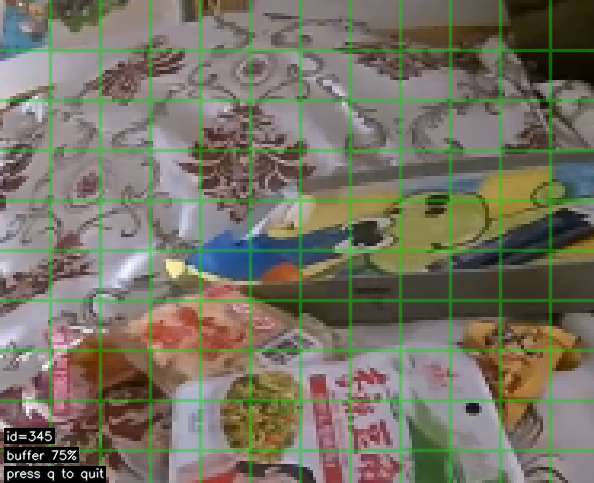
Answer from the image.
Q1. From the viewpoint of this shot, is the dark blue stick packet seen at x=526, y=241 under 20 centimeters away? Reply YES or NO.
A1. NO

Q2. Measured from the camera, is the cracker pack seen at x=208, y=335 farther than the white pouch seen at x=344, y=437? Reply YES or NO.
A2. YES

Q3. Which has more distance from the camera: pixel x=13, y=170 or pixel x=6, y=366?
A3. pixel x=13, y=170

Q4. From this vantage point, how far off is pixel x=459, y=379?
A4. 29.2 centimeters

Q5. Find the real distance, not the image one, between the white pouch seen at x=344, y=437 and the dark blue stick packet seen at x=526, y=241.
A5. 24.2 centimeters

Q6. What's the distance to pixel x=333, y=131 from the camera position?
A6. 73.4 centimeters

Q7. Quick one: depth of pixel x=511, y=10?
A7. 91.1 centimeters

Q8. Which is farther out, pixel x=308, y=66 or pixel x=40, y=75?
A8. pixel x=40, y=75

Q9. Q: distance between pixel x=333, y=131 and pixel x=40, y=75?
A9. 88.2 centimeters

